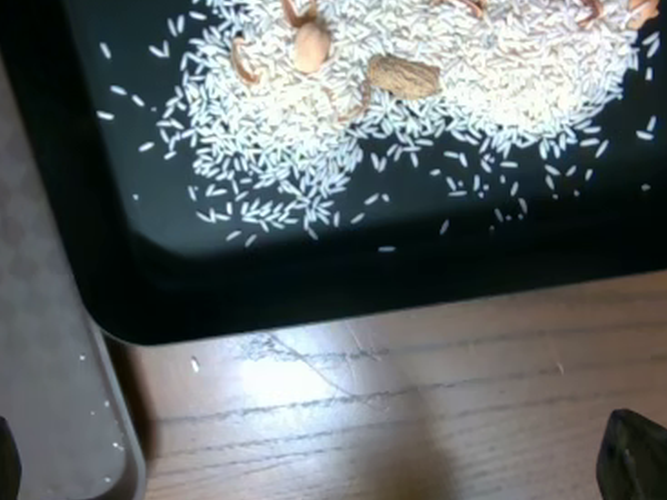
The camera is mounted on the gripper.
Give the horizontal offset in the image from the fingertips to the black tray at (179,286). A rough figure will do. 5 centimeters to the left.
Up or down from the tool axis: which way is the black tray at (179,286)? Down.
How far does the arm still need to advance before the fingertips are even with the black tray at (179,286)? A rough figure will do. 16 centimeters.
